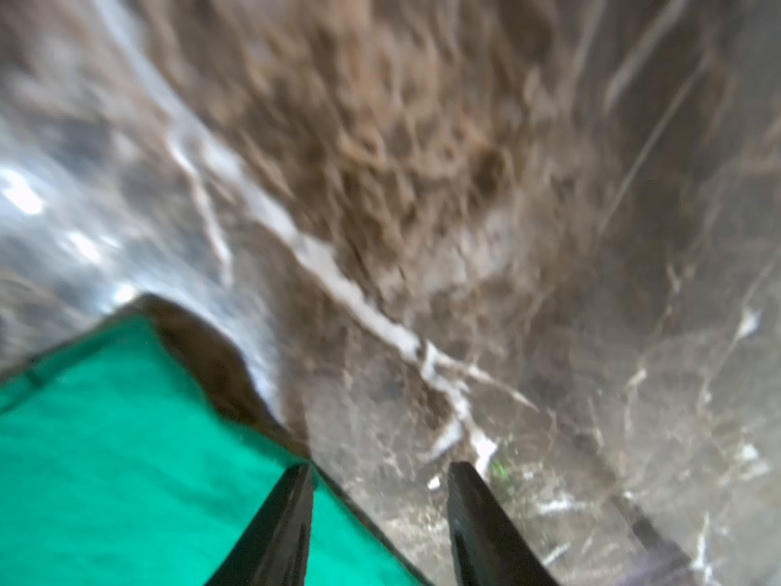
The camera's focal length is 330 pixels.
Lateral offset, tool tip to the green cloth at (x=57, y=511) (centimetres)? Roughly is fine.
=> 9 cm left
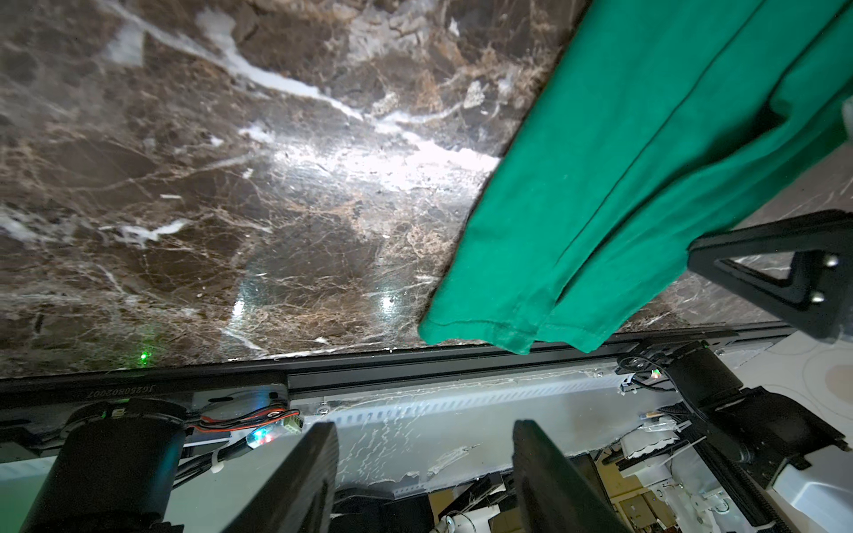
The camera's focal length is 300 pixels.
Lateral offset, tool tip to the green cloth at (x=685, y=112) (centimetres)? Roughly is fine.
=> 14 cm right
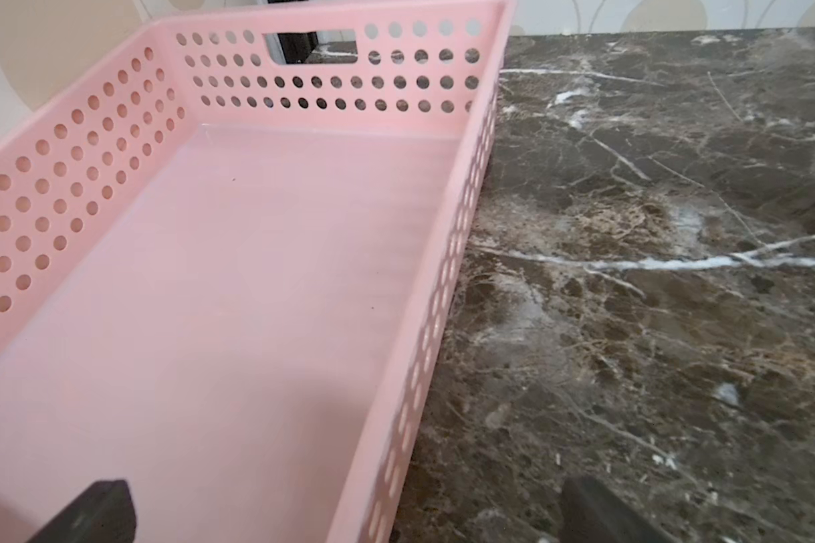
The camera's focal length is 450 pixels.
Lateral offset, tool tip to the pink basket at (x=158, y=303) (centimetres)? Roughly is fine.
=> 10 cm left
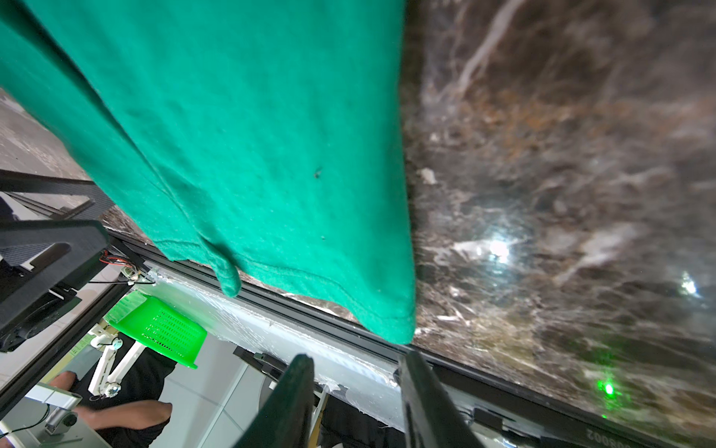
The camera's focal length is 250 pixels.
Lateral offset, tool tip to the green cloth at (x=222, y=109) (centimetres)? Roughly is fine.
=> 4 cm left
